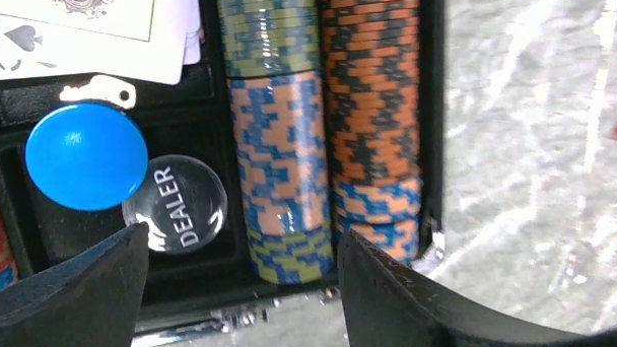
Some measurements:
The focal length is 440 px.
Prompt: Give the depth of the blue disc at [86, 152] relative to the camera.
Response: 0.186 meters

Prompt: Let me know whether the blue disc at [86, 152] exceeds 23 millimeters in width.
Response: yes

